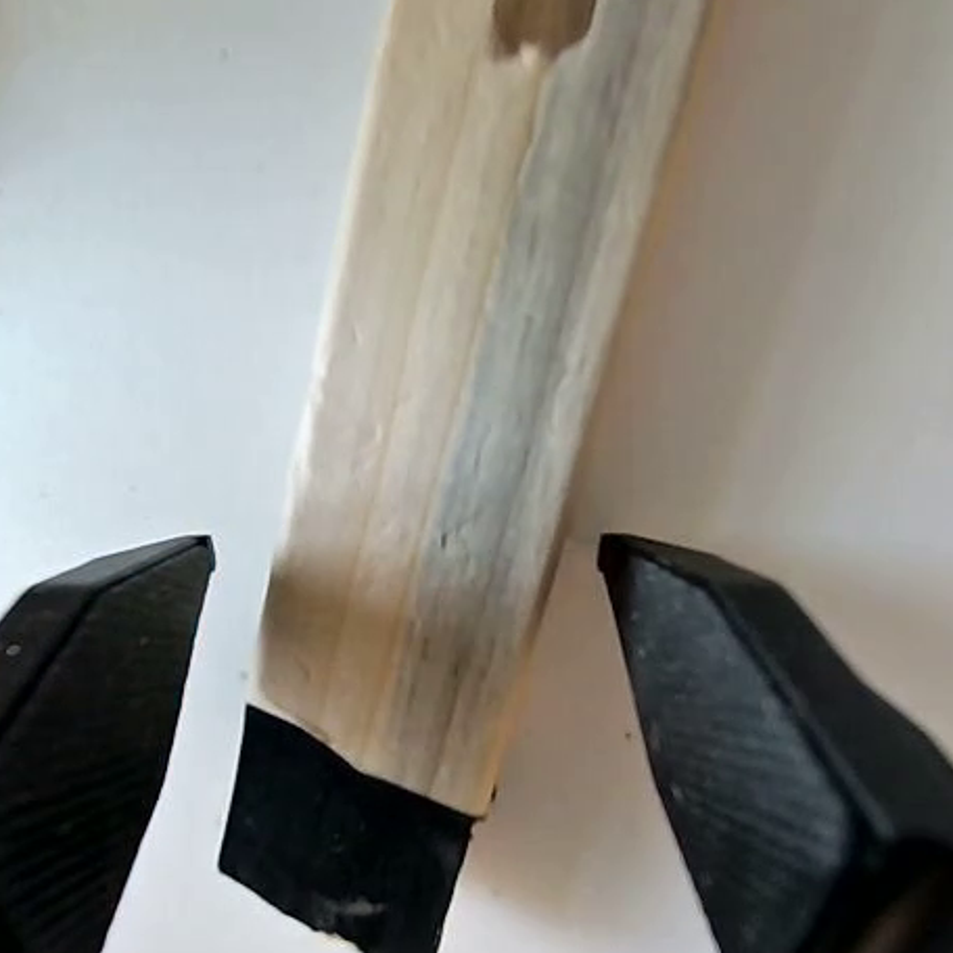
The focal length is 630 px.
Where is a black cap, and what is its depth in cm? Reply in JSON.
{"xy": [347, 851], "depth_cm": 9.7}
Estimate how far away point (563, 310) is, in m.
0.080
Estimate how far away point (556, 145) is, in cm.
7.7
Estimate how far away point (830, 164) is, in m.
0.080
